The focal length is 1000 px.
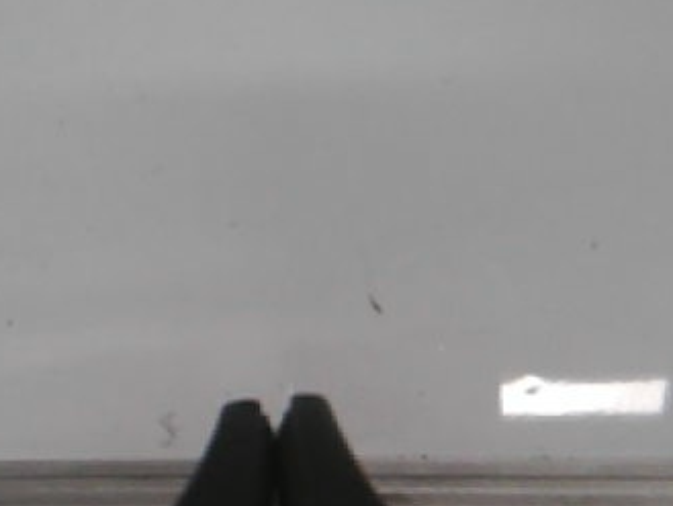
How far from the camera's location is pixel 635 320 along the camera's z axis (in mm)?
168

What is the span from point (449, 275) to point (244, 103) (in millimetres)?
46

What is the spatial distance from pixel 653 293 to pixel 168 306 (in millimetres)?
81

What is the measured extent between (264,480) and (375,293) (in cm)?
8.1

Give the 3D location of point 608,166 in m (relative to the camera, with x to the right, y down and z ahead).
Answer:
(0.045, -0.014, 0.169)

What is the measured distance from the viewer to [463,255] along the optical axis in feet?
0.56

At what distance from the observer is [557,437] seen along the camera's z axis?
6.51 inches

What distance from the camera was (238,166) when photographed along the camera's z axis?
0.568 feet

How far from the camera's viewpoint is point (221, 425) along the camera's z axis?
0.10 m

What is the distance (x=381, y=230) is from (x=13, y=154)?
67 millimetres

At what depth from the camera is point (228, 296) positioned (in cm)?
17.3

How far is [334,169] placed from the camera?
0.17 m

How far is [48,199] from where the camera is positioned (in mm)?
175

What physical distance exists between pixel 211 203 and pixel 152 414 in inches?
1.48

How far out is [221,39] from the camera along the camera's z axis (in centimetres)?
17.4

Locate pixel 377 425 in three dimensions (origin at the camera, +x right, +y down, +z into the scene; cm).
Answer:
(0.7, 2.8, 16.9)

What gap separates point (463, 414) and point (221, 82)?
0.229 feet

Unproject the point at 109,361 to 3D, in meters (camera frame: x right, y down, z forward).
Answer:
(-0.040, 0.019, 0.173)
